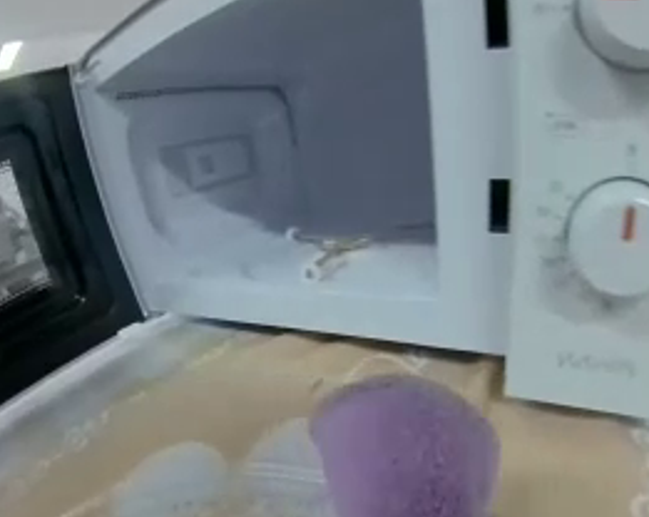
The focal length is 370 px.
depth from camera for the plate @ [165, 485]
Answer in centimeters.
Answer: Depth: 15.5 centimeters.
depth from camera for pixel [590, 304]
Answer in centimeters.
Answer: Depth: 11.6 centimeters.
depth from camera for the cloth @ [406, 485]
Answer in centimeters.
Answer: Depth: 8.0 centimeters.
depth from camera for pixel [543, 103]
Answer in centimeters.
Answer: Depth: 11.1 centimeters.
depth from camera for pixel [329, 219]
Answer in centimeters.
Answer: Depth: 46.0 centimeters.
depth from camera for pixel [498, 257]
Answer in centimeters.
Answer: Depth: 16.1 centimeters.
